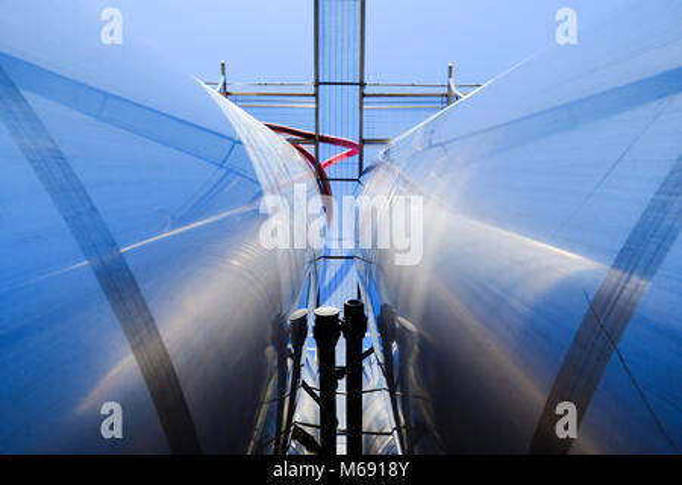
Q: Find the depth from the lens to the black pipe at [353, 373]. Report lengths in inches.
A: 96.1
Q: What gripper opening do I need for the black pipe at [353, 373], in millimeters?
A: 98
